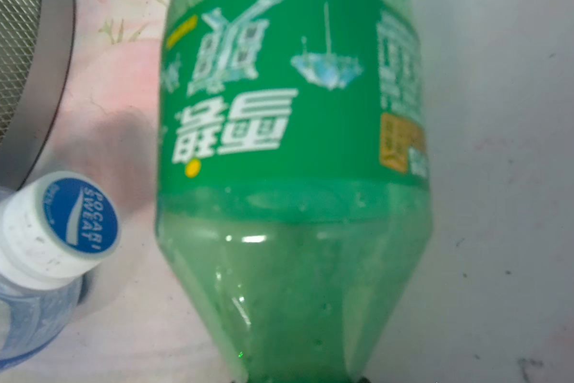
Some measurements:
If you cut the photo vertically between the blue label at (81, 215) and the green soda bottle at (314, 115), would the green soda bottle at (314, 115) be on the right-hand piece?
Yes.
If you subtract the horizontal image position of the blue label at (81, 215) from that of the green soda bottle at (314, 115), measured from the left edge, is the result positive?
Yes.
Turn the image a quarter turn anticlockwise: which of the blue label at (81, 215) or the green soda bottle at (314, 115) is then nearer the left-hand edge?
The green soda bottle.
